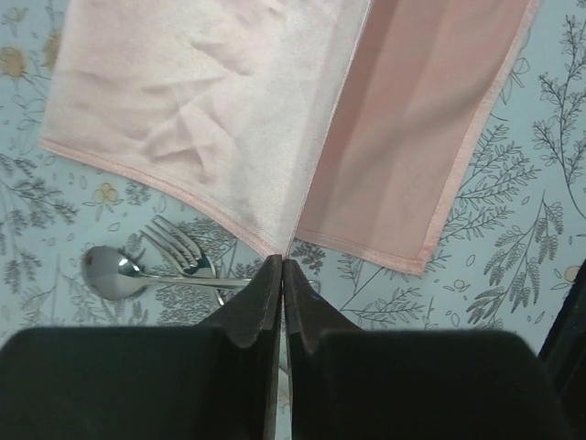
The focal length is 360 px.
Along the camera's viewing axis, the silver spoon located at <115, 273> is 25 centimetres out.
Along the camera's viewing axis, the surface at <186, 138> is 23 centimetres out.
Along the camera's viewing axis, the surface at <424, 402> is 3 centimetres out.
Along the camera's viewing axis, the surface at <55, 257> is 25 centimetres out.
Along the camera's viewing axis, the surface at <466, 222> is 22 centimetres out.
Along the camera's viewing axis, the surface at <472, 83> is 21 centimetres out.
